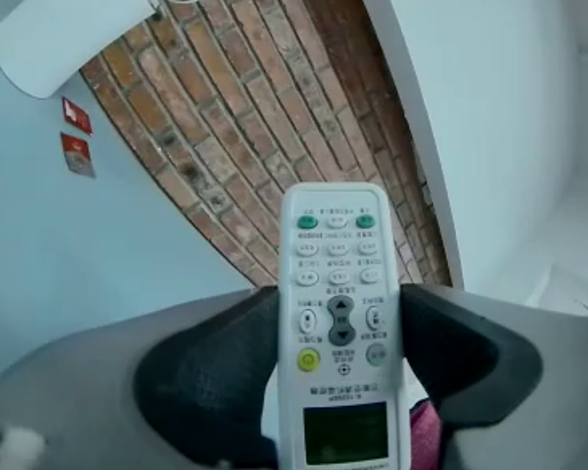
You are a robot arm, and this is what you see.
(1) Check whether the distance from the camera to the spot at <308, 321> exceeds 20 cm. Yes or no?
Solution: No
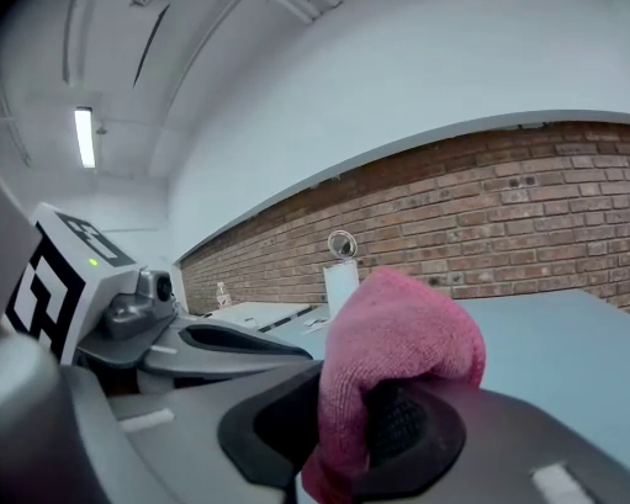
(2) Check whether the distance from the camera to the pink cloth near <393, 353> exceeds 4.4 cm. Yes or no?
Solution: Yes
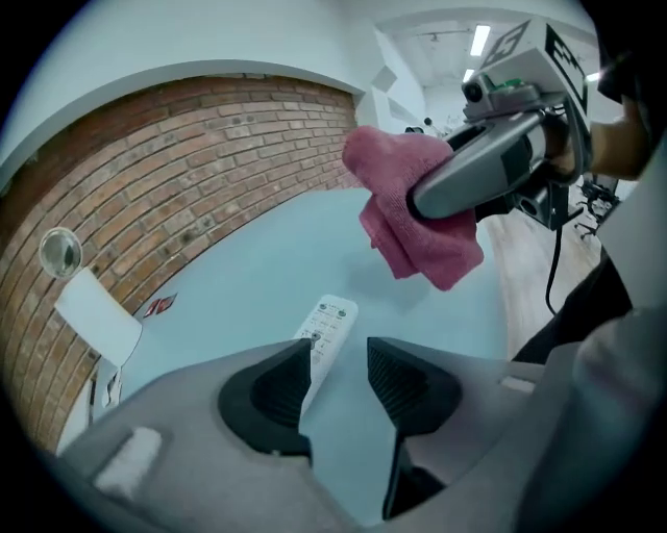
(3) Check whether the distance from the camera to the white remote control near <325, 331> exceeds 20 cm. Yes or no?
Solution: No
